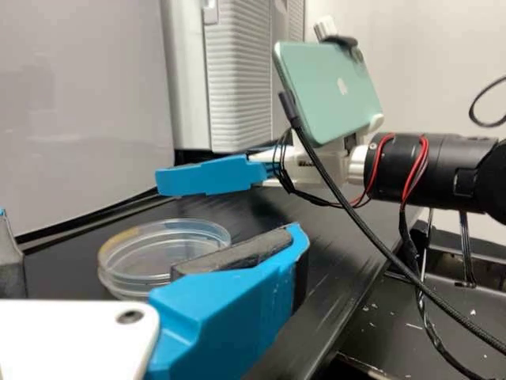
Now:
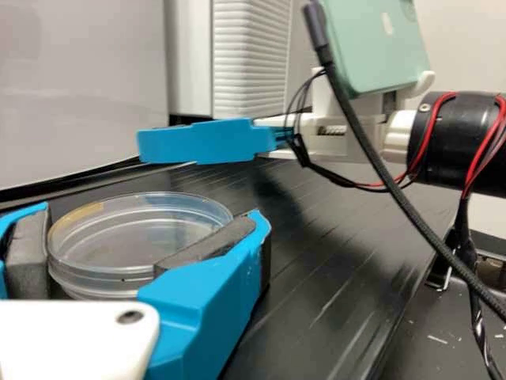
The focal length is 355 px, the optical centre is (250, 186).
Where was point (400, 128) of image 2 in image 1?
[358, 160]
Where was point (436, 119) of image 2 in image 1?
[381, 154]
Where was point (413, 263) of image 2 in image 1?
[375, 258]
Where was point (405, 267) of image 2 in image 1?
[369, 262]
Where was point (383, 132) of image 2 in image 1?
[346, 164]
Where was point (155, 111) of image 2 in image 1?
[162, 147]
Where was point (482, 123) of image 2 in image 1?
[411, 156]
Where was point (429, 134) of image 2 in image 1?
[377, 165]
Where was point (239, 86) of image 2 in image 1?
[233, 124]
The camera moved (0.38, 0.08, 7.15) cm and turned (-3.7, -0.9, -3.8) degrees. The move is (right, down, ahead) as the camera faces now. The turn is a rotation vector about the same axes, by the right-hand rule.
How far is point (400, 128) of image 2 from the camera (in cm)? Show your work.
Same point in image 1: (358, 160)
Lens distortion: small
With the camera's turn undone = (358, 160) rotated by (3.7, 0.9, 3.8) degrees = (367, 144)
Shift in x = 367 - 400 = -33 px
Pixels from centre = 367 - 250 = 117 px
Depth = (focal length * move right - pixels from centre * move ahead) / shift = (355 * 0.38 - 117 * 7.15) / (-33) = (134.9 - 836.55) / (-33) = -701.65 / (-33) = 21.3 cm
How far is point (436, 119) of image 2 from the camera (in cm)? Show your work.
Same point in image 1: (381, 154)
Lens distortion: small
With the camera's turn undone = (381, 154) rotated by (3.7, 0.9, 3.8) degrees = (391, 140)
Shift in x = 391 - 436 = -45 px
Pixels from centre = 391 - 250 = 141 px
Depth = (focal length * move right - pixels from centre * move ahead) / shift = (355 * 0.38 - 141 * 7.15) / (-45) = (134.9 - 1008.15) / (-45) = -873.25 / (-45) = 19.4 cm
